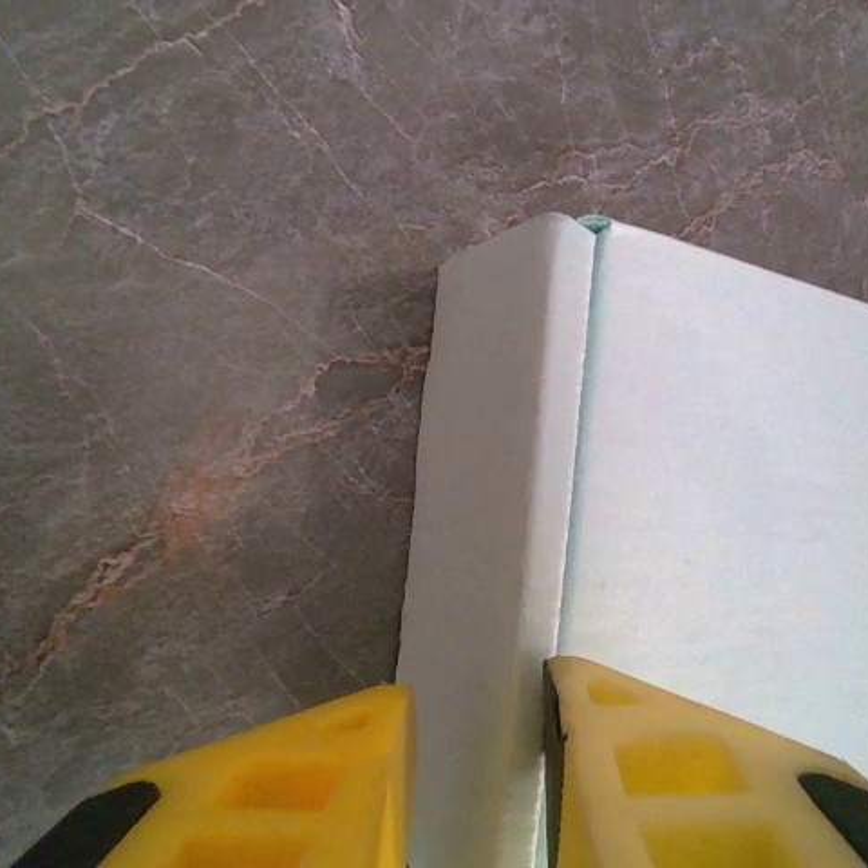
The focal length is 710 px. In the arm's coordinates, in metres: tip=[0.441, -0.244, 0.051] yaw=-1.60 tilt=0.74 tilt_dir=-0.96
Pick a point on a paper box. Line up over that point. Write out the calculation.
Paper box: at (724, 480)
Going straight down, the gripper lands at: (474, 698)
Error right in the image ~ 0.044 m
Error up in the image ~ 0.026 m
Image right, in the arm's axes = (cos(yaw), sin(yaw)) = (cos(-1.60), sin(-1.60)) = (-0.029, -1.000)
Image up, in the arm's axes = (-sin(yaw), cos(yaw)) = (1.000, -0.029)
Move = error right * image right + error up * image up = 0.044 * (-0.029, -1.000) + 0.026 * (1.000, -0.029) = (0.025, -0.045) m
Target = tip + move = (0.441, -0.244) + (0.025, -0.045) = (0.466, -0.289) m
Length of the move = sqrt(0.025**2 + (-0.045)**2) = 0.051 m
Lined up before moving (within 0.02 m)? 0.051 >= 0.02, so no
